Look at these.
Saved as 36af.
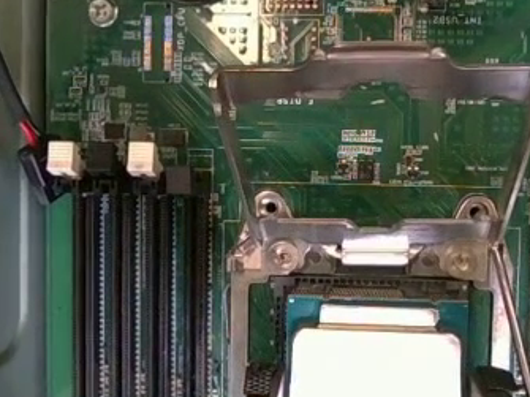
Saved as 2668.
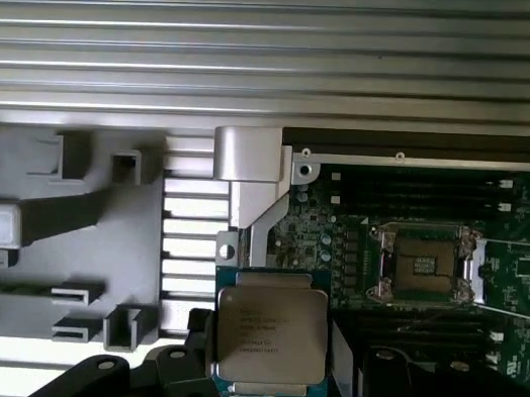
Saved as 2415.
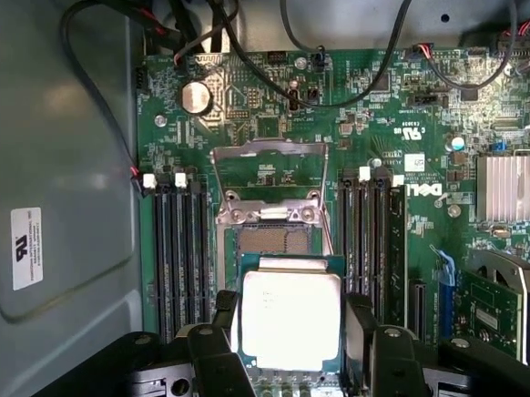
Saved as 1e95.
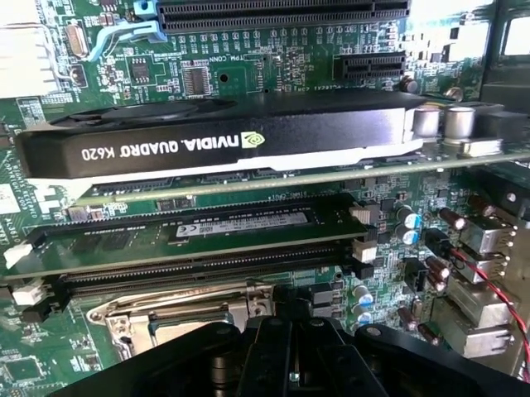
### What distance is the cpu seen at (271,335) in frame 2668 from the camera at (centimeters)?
In camera coordinates, the cpu seen at (271,335) in frame 2668 has a depth of 14.0 cm.

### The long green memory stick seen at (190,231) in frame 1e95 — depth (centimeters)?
The long green memory stick seen at (190,231) in frame 1e95 has a depth from the camera of 13.2 cm.

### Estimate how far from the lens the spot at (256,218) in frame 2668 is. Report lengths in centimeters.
Along the camera's viewing axis, the spot at (256,218) in frame 2668 is 21.8 cm out.

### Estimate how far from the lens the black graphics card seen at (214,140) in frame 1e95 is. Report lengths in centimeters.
The photo places the black graphics card seen at (214,140) in frame 1e95 at a depth of 6.7 cm.

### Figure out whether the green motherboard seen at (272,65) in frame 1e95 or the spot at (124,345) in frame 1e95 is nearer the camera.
When the spot at (124,345) in frame 1e95 and the green motherboard seen at (272,65) in frame 1e95 are compared by distance to the camera, the closer is the green motherboard seen at (272,65) in frame 1e95.

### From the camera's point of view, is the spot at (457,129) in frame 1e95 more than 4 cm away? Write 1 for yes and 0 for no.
1

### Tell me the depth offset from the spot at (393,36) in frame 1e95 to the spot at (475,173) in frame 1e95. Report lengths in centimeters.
Along the optical axis, the spot at (475,173) in frame 1e95 is offset behind the spot at (393,36) in frame 1e95 by 3.0 cm.

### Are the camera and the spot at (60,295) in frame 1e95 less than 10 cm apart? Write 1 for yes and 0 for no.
0

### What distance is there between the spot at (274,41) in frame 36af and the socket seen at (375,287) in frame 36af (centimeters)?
In the real scene, the spot at (274,41) in frame 36af and the socket seen at (375,287) in frame 36af are separated by 7.0 cm, point to point.

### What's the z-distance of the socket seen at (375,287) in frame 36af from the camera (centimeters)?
The estimated depth of the socket seen at (375,287) in frame 36af from the camera is 16.0 cm.

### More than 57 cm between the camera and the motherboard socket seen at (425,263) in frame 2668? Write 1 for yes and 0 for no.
0

